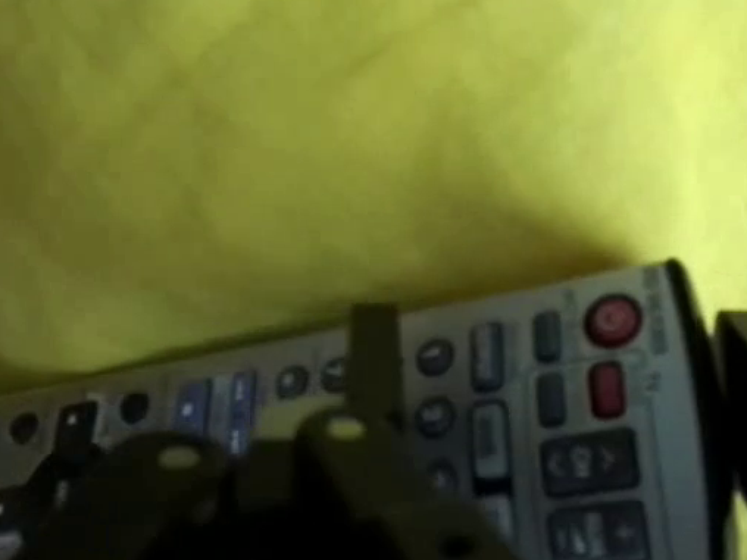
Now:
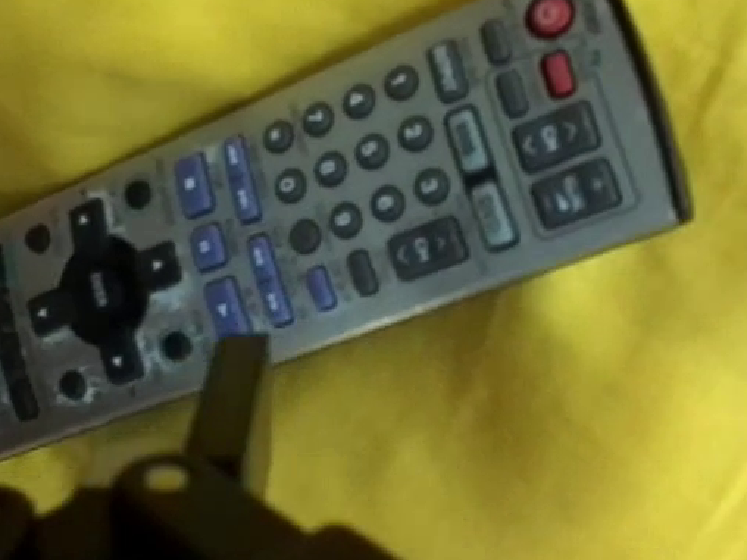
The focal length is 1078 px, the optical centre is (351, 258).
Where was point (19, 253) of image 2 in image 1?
[1, 438]
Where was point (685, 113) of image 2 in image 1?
[742, 543]
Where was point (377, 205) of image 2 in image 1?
hidden
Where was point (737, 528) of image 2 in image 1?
out of view
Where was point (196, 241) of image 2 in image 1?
hidden
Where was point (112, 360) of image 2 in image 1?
out of view
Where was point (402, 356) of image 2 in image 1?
out of view
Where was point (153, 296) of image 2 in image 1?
hidden
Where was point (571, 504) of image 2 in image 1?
out of view
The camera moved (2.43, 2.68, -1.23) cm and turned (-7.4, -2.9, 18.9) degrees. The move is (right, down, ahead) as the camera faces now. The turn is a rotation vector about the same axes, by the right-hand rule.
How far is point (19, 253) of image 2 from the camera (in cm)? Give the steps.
Same point in image 1: (1, 438)
Lens distortion: small
Without the rotation = (1, 438) rotated by (7.4, 2.9, -18.9) degrees = (117, 389)
Disparity in y = 389 - 253 = 136 px
Pixels from centre = 389 - 258 = 131 px
Depth = (focal length * move down - pixels from centre * move ahead) / disparity = (1078 * 2.68 - 131 * (-1.23)) / 136 = (2889.04 - (-161.13)) / 136 = 3050.17 / 136 = 22.4 cm
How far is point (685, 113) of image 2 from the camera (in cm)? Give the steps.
Same point in image 1: (742, 543)
Lens distortion: small
Without the rotation = (742, 543) rotated by (7.4, 2.9, -18.9) degrees = (846, 255)
Disparity in x = 846 - 685 = 161 px
Pixels from centre = 846 - 351 = 495 px
Depth = (focal length * move right - pixels from centre * move ahead) / disparity = (1078 * 2.43 - 495 * (-1.23)) / 161 = (2619.54 - (-608.85)) / 161 = 3228.39 / 161 = 20.1 cm
